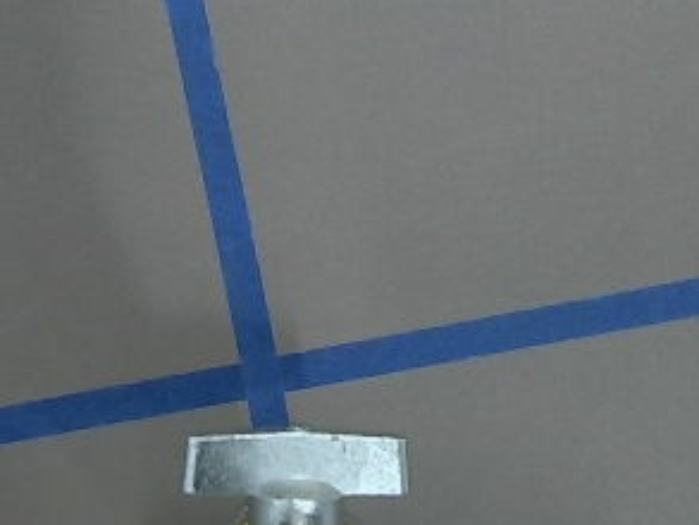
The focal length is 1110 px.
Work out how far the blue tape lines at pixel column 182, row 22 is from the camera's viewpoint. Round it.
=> About 0.29 metres.
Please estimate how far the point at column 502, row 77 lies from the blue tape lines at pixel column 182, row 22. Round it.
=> About 0.09 metres.
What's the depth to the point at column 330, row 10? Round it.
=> About 0.30 metres.
